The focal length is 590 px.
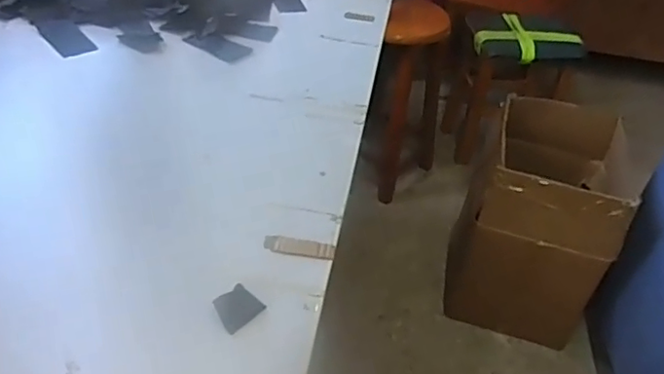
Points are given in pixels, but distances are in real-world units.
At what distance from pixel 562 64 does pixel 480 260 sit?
3.045ft

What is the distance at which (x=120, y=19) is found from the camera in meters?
1.03

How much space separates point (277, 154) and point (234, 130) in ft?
0.27

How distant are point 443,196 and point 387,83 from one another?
1.484ft

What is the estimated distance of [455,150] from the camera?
2254mm

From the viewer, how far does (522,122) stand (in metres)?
1.57

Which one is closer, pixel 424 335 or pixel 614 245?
pixel 614 245

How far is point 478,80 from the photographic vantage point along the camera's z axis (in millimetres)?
2038

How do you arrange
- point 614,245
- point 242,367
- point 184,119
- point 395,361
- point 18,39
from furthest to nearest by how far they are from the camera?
point 395,361, point 614,245, point 18,39, point 184,119, point 242,367

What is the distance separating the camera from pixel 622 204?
1234 millimetres

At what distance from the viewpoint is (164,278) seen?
0.60 meters

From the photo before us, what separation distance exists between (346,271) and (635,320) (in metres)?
0.82

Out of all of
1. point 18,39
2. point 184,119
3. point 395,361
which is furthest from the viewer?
point 395,361

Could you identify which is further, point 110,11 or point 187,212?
point 110,11

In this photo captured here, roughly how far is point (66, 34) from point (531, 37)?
1.45 m

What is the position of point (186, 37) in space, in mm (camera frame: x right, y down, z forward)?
(-250, -257, 1018)

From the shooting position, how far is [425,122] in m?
2.02

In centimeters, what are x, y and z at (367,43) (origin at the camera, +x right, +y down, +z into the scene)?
(6.3, -25.5, 105.0)

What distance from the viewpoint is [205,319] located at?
1.867ft

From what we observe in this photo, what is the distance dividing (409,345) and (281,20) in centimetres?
88.4

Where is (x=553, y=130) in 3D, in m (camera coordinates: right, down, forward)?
(0.588, -0.149, 1.573)

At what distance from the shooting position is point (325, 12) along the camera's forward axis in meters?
1.14

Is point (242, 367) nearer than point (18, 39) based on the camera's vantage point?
Yes
